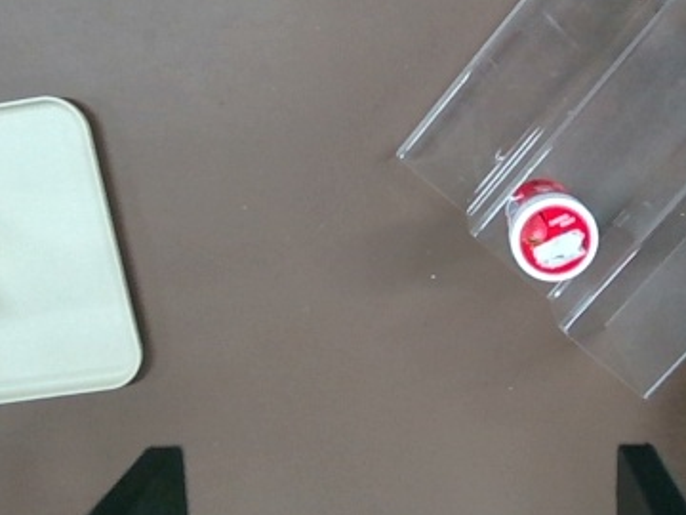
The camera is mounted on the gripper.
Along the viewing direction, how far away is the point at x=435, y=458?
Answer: ~67.8cm
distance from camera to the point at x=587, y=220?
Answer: ~39.9cm
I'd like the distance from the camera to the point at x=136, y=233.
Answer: ~66.8cm
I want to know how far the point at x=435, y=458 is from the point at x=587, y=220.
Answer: ~34.5cm
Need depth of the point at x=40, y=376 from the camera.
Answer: ~71.5cm
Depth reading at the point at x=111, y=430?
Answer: ~72.0cm
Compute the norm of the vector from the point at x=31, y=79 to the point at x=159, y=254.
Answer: ~17.2cm
